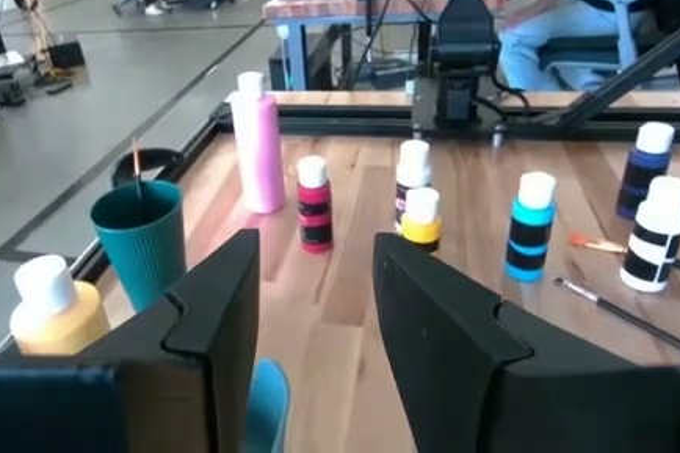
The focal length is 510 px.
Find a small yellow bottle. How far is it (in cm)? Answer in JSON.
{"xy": [57, 318], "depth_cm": 27.4}
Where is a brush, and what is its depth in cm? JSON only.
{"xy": [627, 317], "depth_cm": 41.2}
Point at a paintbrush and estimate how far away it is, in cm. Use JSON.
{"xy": [578, 240], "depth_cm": 50.5}
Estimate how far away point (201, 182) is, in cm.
69.1
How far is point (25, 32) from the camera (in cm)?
517.7
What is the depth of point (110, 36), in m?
5.425
